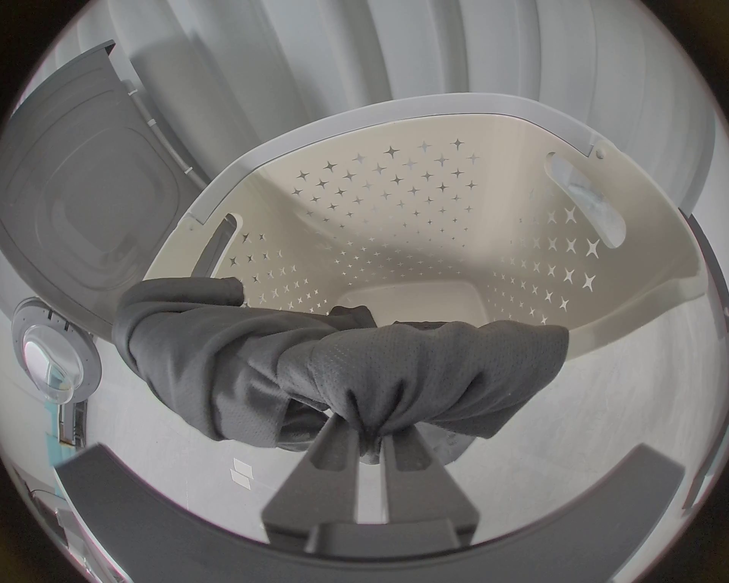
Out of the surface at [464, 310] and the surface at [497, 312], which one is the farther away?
The surface at [464, 310] is the more distant one.

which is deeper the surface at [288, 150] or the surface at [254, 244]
The surface at [254, 244], it's more distant.

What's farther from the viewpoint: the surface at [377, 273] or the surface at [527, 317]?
That would be the surface at [377, 273].

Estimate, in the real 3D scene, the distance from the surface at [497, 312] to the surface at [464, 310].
Estimated: 0.074 m.

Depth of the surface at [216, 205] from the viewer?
About 0.185 m.

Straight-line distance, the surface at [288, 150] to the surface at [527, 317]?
approx 0.373 m

